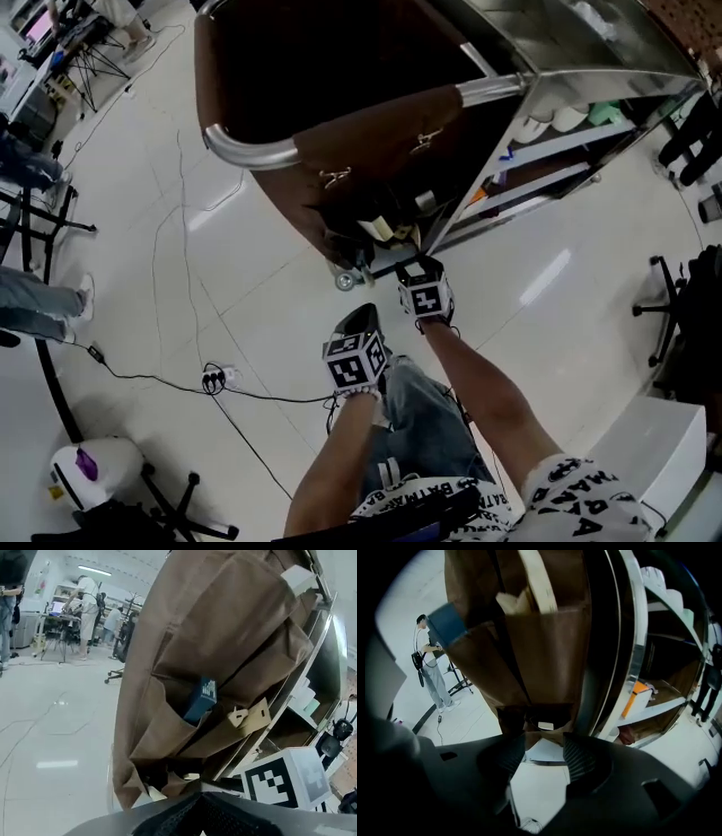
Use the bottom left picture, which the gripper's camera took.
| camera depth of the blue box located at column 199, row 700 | 131 millimeters |
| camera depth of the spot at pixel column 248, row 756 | 275 millimeters |
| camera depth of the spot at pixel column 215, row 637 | 151 millimeters |
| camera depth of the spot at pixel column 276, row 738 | 752 millimeters |
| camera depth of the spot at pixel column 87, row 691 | 1342 millimeters |
